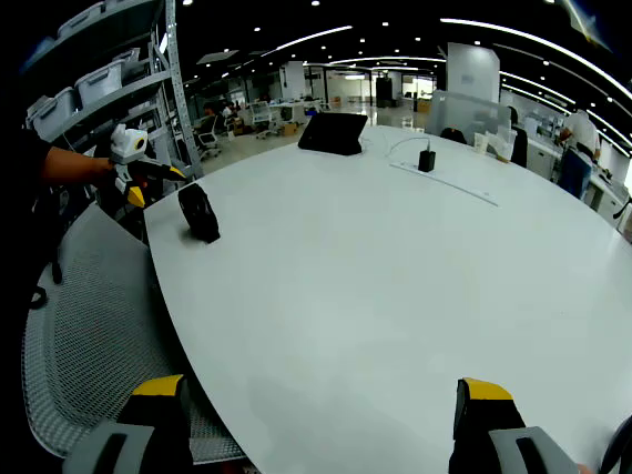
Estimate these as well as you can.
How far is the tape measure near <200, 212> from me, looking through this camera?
358 mm
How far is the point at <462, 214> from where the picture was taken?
368 mm
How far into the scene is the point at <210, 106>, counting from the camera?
4367 mm
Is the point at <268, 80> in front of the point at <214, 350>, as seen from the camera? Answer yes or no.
no
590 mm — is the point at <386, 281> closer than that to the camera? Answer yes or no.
yes
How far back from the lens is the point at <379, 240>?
324 mm
